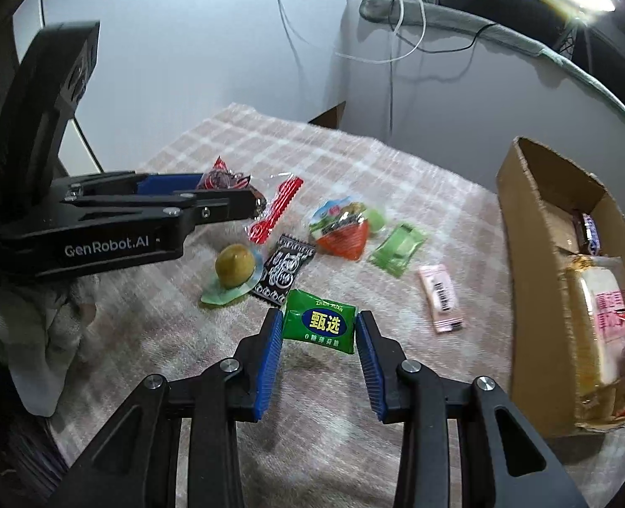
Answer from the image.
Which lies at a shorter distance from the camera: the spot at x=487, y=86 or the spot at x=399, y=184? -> spot at x=399, y=184
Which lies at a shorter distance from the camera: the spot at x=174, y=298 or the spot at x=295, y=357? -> spot at x=295, y=357
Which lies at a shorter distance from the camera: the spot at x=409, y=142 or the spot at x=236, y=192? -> spot at x=236, y=192
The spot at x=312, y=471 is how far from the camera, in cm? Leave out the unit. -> 9.5
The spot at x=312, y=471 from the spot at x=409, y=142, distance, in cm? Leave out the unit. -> 69.2
